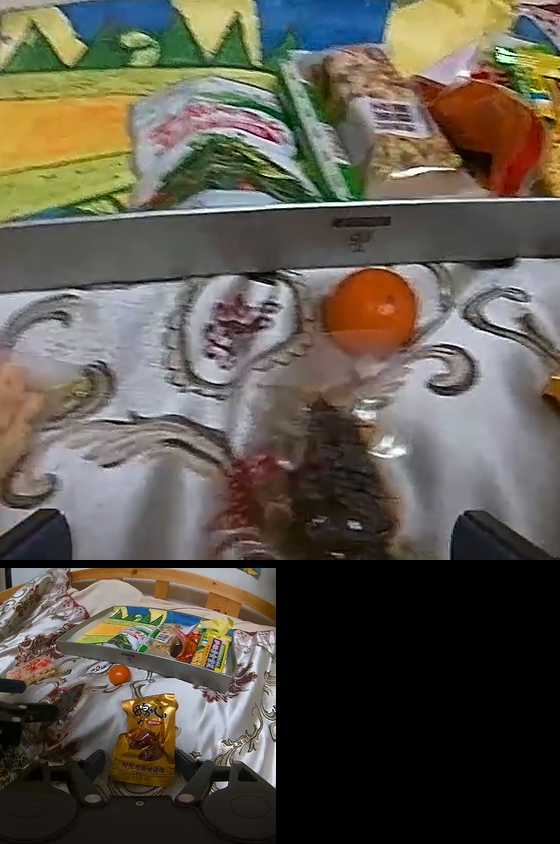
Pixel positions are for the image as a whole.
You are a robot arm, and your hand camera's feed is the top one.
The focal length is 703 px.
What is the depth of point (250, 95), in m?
0.36
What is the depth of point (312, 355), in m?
0.24
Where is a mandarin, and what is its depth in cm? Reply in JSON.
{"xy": [371, 307], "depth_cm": 24.8}
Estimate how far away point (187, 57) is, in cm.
41.7
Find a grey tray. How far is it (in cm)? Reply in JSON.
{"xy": [286, 246], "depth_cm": 27.4}
